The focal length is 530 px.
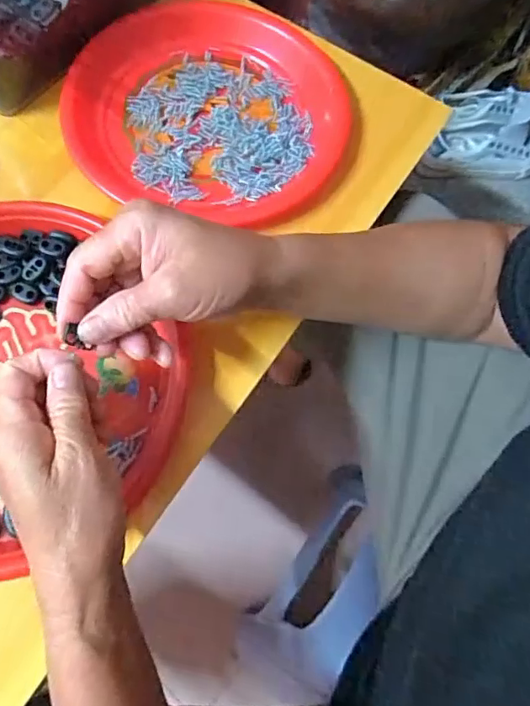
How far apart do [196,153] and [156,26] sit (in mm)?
140

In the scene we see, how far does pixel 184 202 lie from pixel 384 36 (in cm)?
77.2

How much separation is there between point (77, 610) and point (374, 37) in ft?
3.394

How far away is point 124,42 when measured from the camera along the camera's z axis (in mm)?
422

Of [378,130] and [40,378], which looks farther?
[378,130]

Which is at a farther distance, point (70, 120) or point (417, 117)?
point (417, 117)

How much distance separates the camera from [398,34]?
3.102 feet

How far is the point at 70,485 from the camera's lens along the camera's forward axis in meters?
0.232

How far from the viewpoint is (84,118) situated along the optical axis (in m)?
0.393

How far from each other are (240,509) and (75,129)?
59.1 centimetres

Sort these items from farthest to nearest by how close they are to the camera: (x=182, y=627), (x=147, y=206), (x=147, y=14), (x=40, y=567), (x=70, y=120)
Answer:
(x=182, y=627)
(x=147, y=14)
(x=70, y=120)
(x=147, y=206)
(x=40, y=567)

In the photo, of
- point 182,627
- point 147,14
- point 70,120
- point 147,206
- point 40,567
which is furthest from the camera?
point 182,627

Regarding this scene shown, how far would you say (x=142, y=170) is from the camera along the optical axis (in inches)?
15.79

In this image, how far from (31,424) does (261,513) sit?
615 millimetres

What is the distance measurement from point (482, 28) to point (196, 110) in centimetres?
80.8

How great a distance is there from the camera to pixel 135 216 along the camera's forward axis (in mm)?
255

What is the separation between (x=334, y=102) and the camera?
443 mm

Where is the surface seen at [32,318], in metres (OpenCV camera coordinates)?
(-0.169, -0.026, 0.356)

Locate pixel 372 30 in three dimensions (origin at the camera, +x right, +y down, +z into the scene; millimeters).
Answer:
(190, -592, 927)

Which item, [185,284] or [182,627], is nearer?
[185,284]

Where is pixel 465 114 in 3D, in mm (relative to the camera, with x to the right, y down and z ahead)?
(353, -442, 982)

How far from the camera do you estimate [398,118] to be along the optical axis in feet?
1.521

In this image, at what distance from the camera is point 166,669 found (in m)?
0.782
